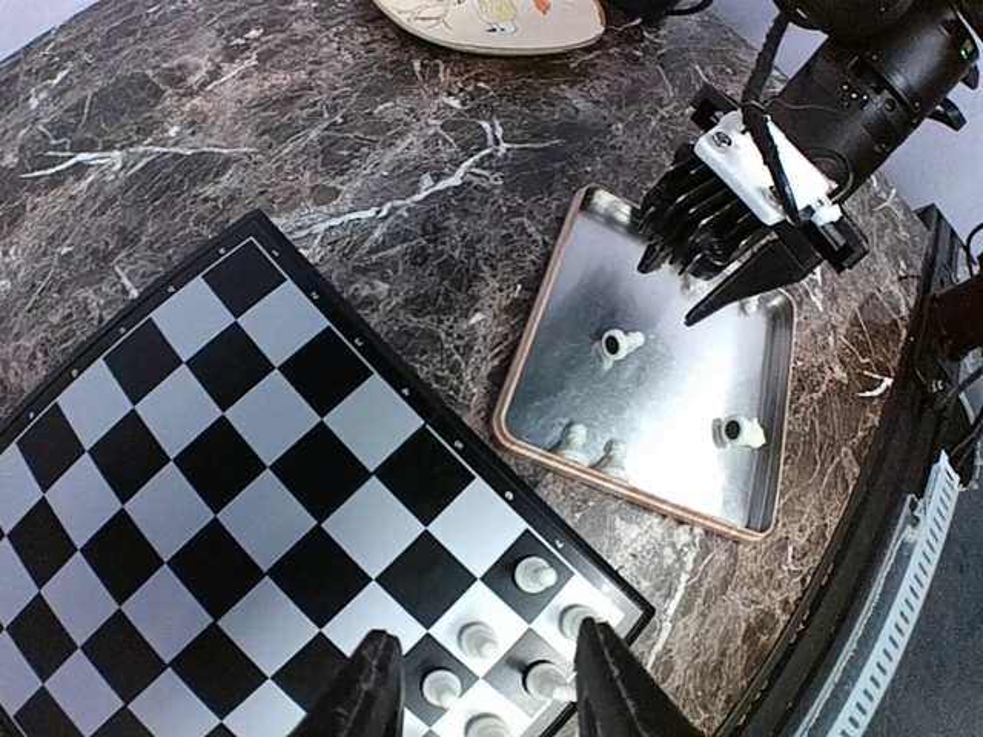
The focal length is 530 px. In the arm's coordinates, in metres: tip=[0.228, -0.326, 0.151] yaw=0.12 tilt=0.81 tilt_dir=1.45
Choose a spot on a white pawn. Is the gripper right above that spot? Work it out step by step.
White pawn: pixel (533, 576)
Spot straight below the gripper: (417, 603)
Gap right in the picture ~ 0.049 m
Gap up in the picture ~ 0.011 m
Picture right, in the arm's axes = (cos(yaw), sin(yaw)) = (cos(0.12), sin(0.12)) = (0.993, 0.120)
Picture up, in the arm's axes = (-sin(yaw), cos(yaw)) = (-0.120, 0.993)
Move = gap right * picture right + gap up * picture up = 0.049 * (0.993, 0.120) + 0.011 * (-0.120, 0.993) = (0.047, 0.017) m
Target = tip + move = (0.228, -0.326) + (0.047, 0.017) = (0.275, -0.309) m
Distance to move = sqrt(0.047**2 + 0.017**2) = 0.050 m
Lined up (within 0.02 m)? 0.050 >= 0.02, so no
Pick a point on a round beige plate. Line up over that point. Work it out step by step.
Round beige plate: pixel (479, 26)
Spot straight below the gripper: (417, 603)
Gap right in the picture ~ 0.031 m
Gap up in the picture ~ 0.380 m
Picture right, in the arm's axes = (cos(yaw), sin(yaw)) = (cos(0.12), sin(0.12)) = (0.993, 0.120)
Picture up, in the arm's axes = (-sin(yaw), cos(yaw)) = (-0.120, 0.993)
Move = gap right * picture right + gap up * picture up = 0.031 * (0.993, 0.120) + 0.380 * (-0.120, 0.993) = (-0.015, 0.381) m
Target = tip + move = (0.228, -0.326) + (-0.015, 0.381) = (0.213, 0.055) m
Distance to move = sqrt((-0.015)**2 + 0.381**2) = 0.381 m
Lined up to begin with (within 0.02 m)? 0.381 >= 0.02, so no
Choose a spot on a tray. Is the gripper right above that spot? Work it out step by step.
Tray: pixel (661, 399)
Spot straight below the gripper: (417, 603)
Gap right in the picture ~ 0.132 m
Gap up in the picture ~ 0.100 m
Picture right, in the arm's axes = (cos(yaw), sin(yaw)) = (cos(0.12), sin(0.12)) = (0.993, 0.120)
Picture up, in the arm's axes = (-sin(yaw), cos(yaw)) = (-0.120, 0.993)
Move = gap right * picture right + gap up * picture up = 0.132 * (0.993, 0.120) + 0.100 * (-0.120, 0.993) = (0.119, 0.115) m
Target = tip + move = (0.228, -0.326) + (0.119, 0.115) = (0.347, -0.211) m
Distance to move = sqrt(0.119**2 + 0.115**2) = 0.165 m
Lined up (within 0.02 m)? 0.165 >= 0.02, so no
